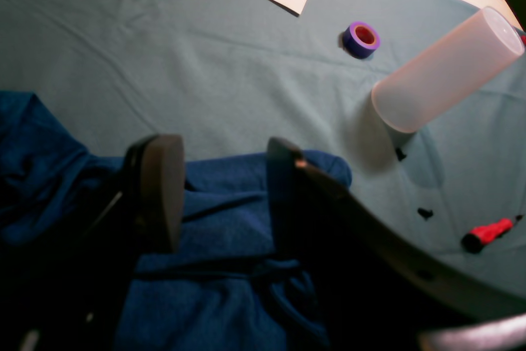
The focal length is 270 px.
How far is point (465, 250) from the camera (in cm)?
31.2
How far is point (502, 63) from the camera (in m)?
0.259
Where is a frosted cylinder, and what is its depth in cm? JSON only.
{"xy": [445, 73], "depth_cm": 28.8}
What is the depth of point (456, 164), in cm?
36.0
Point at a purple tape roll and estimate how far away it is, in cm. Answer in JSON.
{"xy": [361, 39], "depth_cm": 39.4}
